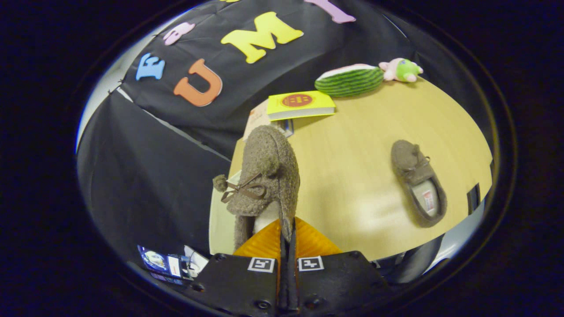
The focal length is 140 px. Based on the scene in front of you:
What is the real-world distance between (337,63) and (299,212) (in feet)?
2.731

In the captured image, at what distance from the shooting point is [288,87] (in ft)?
2.293

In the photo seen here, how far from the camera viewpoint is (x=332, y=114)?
498 millimetres

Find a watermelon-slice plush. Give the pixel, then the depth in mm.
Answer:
(350,80), 404 mm

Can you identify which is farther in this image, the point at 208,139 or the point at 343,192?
the point at 208,139

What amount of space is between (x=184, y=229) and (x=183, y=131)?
867mm

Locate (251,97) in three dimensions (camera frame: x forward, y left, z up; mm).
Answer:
(743, 207, 450)

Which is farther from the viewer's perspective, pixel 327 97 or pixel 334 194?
pixel 327 97

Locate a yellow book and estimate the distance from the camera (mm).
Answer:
[302, 105], 513 mm

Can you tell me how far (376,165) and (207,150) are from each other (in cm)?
114.9

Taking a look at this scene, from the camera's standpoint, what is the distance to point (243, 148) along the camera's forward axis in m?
0.825

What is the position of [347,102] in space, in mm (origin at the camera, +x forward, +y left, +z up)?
(481, -234, 276)

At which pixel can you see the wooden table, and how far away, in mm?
(352,167), 359 mm

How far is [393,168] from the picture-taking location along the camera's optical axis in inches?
11.00

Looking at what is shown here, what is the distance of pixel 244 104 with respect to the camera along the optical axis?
30.90 inches

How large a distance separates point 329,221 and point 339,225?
0.030 metres

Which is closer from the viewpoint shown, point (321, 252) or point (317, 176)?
point (321, 252)

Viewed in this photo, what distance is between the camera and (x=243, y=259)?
0.066m

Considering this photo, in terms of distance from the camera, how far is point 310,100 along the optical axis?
20.90 inches

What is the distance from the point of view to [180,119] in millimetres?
808
